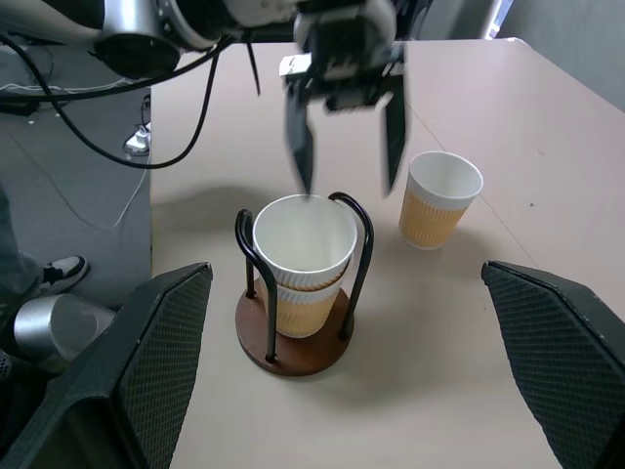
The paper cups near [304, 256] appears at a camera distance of 30.3cm.
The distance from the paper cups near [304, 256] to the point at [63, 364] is 30.5cm.
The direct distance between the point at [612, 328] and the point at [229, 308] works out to 31.2cm.
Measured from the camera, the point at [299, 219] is 28.8cm away.
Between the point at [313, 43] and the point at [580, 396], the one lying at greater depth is the point at [313, 43].
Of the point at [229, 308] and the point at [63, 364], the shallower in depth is the point at [229, 308].
